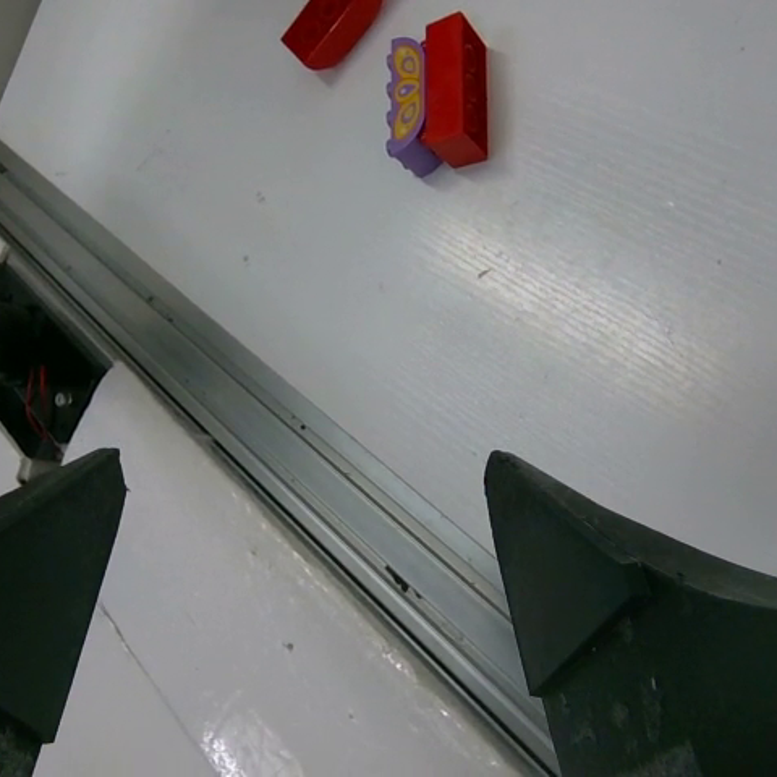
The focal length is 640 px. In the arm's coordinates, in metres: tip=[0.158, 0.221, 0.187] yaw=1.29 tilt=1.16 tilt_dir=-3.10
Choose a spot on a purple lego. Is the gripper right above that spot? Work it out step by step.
Purple lego: at (407, 112)
Where the gripper would land: (538, 484)
Offset right in the image ~ -0.042 m
Offset up in the image ~ 0.179 m
Image right, in the arm's axes = (cos(yaw), sin(yaw)) = (cos(1.29), sin(1.29)) = (0.277, 0.961)
Image up, in the arm's axes = (-sin(yaw), cos(yaw)) = (-0.961, 0.277)
Move = offset right * image right + offset up * image up = -0.042 * (0.277, 0.961) + 0.179 * (-0.961, 0.277) = (-0.184, 0.009) m
Goal = tip + move = (0.158, 0.221) + (-0.184, 0.009) = (-0.026, 0.230) m
Distance to move = sqrt((-0.184)**2 + 0.009**2) = 0.184 m
Lined up (within 0.02 m)? 0.184 >= 0.02, so no
